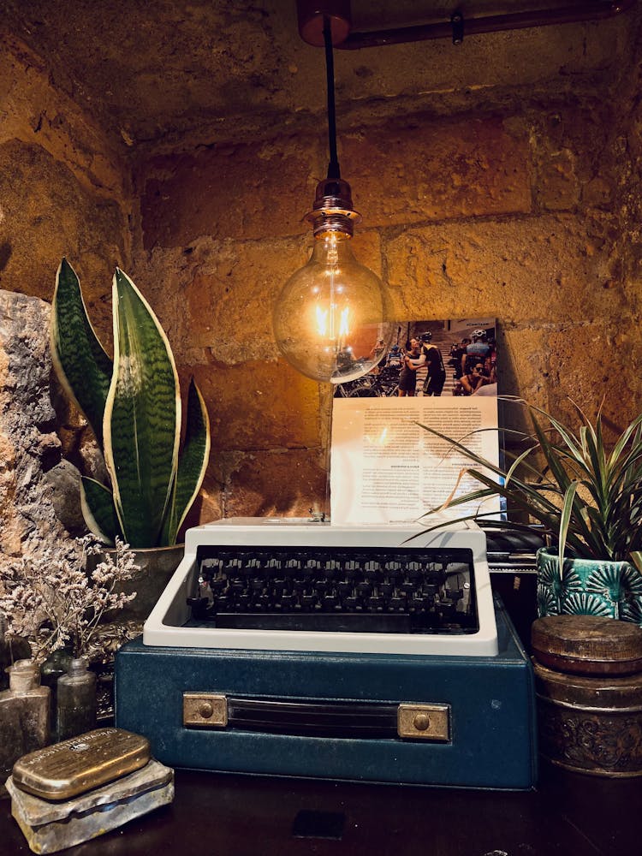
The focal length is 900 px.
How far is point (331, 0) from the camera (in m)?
0.823
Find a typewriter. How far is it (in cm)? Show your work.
Position in the image: (335, 658)
Edges: (126, 644), (530, 675)
Size in the image = √((530 − 126)² + (675 − 644)²) = 405 px
Physical size ≈ 31.0 cm
Distance = focal length × physical size ÷ size in the image = 900 × 31.0 ÷ 405 = 68.9 cm
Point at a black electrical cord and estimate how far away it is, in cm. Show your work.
Position in the image: (330, 99)
Edges: (325, 15), (334, 178)
Size in the image = √((334 − 325)² + (178 − 15)²) = 163 px
Physical size ≈ 15.4 cm
Distance = focal length × physical size ÷ size in the image = 900 × 15.4 ÷ 163 = 85.0 cm
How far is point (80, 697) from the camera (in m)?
0.707
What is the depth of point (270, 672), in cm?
68.8
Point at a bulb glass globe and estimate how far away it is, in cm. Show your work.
Position in the image: (333, 314)
Edges: (329, 234), (335, 383)
Size in the image = √((335 − 329)² + (383 − 234)²) = 149 px
Physical size ≈ 14.5 cm
Distance = focal length × physical size ÷ size in the image = 900 × 14.5 ÷ 149 = 87.6 cm
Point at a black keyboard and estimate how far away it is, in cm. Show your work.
Position in the image: (336, 590)
Edges: (198, 587), (472, 592)
Size in the image = √((472 − 198)² + (592 − 587)²) = 274 px
Physical size ≈ 23.2 cm
Distance = focal length × physical size ÷ size in the image = 900 × 23.2 ÷ 274 = 76.2 cm
